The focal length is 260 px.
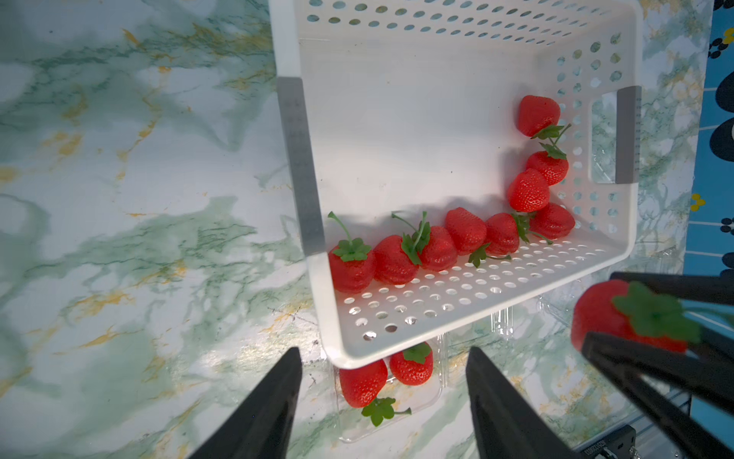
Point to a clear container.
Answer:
[424,393]

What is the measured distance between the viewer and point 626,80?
9.13 inches

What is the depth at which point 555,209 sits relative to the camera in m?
0.275

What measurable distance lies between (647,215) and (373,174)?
47.5 cm

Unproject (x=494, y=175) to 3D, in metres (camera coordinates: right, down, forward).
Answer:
(0.125, -0.042, 0.277)

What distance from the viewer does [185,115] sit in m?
0.172

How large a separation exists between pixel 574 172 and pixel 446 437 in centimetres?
30.9

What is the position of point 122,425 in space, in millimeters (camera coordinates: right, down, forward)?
(-174, 133, 175)

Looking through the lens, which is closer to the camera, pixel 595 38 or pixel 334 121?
pixel 334 121

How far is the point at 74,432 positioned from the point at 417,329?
0.229 metres

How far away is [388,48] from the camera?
0.220 meters

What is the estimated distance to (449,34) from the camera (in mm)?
221

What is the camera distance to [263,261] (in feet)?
0.653

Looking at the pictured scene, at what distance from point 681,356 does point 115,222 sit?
29.2cm

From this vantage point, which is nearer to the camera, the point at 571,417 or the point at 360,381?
the point at 360,381

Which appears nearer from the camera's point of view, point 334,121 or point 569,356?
point 334,121

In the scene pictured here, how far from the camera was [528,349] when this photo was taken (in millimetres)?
329

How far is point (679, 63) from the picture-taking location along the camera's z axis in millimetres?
409
